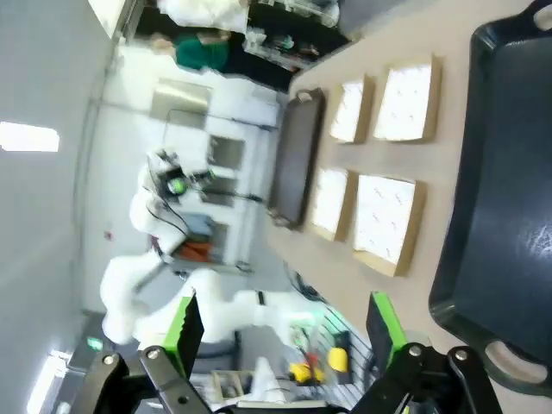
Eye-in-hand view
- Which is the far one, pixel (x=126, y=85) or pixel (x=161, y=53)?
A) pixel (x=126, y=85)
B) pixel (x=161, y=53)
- A)
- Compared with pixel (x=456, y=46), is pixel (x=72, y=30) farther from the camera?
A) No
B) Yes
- B)
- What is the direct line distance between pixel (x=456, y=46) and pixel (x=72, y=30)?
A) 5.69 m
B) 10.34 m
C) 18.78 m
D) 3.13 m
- D)
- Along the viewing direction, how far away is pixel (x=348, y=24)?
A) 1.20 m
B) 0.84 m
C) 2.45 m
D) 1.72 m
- C)
